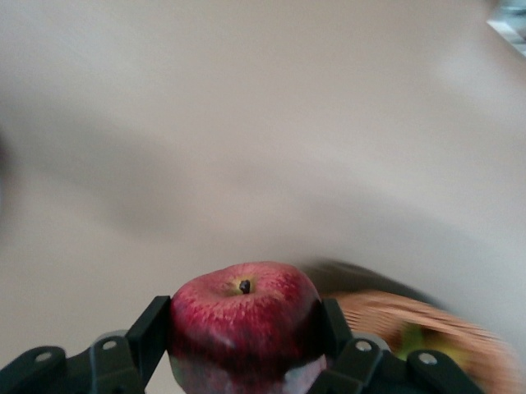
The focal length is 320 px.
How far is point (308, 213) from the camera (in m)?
0.354
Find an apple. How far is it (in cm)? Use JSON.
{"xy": [245, 328], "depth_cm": 12.3}
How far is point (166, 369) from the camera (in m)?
0.375
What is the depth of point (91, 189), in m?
0.312
